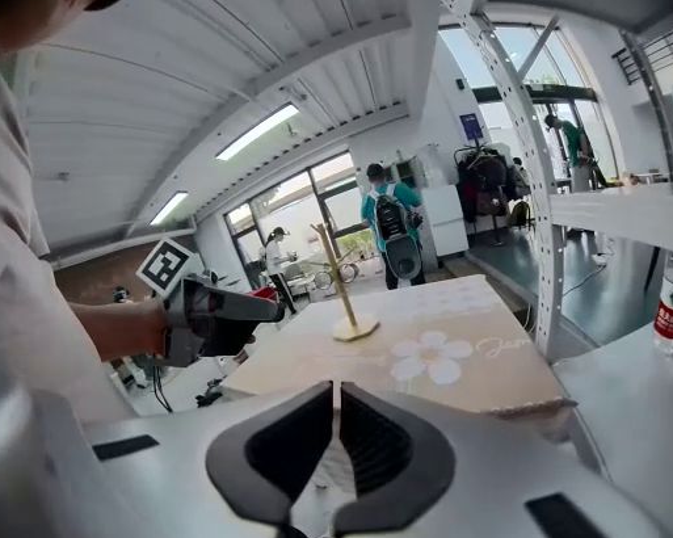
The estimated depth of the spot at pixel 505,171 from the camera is 220.9 centimetres.
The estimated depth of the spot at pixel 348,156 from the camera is 362.6 centimetres.
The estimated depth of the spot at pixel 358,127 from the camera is 313.6 centimetres.
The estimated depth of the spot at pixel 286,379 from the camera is 45.3 centimetres.
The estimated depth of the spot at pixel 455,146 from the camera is 277.7 centimetres.
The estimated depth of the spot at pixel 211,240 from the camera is 479.3 centimetres.
